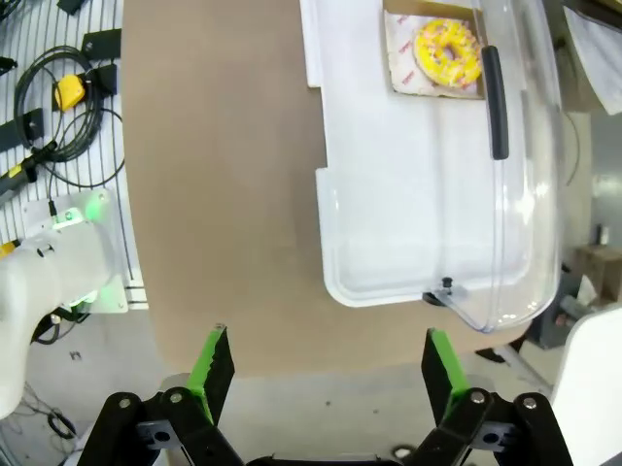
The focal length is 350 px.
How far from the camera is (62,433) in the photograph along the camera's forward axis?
5.092 ft

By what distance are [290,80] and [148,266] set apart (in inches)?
12.32

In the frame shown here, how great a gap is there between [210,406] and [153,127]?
16.14 inches

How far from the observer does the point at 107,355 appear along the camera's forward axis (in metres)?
1.444

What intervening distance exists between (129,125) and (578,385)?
966mm

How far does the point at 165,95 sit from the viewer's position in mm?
405

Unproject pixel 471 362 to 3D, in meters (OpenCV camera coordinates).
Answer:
(0.746, 0.567, 1.466)

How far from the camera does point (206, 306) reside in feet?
1.538

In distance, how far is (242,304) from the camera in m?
0.470

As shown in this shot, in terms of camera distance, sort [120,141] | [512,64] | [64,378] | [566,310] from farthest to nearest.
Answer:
[64,378] → [566,310] → [120,141] → [512,64]

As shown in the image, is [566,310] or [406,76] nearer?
[406,76]

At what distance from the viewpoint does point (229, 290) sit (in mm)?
465

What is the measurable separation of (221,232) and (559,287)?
45.94 inches

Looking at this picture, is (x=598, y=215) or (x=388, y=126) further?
(x=598, y=215)

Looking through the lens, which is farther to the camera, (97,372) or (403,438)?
(403,438)

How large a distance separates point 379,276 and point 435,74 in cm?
27.1

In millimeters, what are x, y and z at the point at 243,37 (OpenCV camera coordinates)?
(-88, -261, 393)

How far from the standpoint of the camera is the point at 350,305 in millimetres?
446

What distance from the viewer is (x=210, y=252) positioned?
45.2cm

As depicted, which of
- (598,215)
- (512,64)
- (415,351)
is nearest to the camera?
(512,64)

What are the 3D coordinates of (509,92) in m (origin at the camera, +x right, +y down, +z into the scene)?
(0.273, -0.206, 0.404)

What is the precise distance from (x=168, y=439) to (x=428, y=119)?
0.439 metres

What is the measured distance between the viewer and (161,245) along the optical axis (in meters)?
0.447
